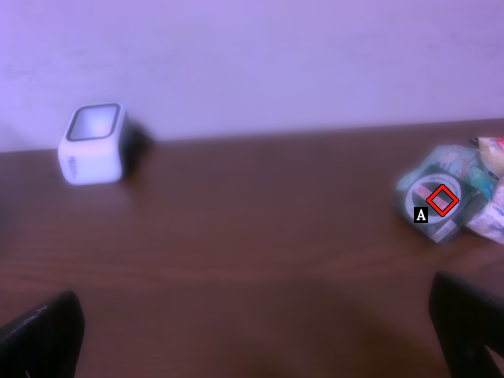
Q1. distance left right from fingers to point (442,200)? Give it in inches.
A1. 7.6 in to the right, more or less.

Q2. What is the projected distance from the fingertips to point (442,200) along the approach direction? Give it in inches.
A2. Approx. 9.0 in.

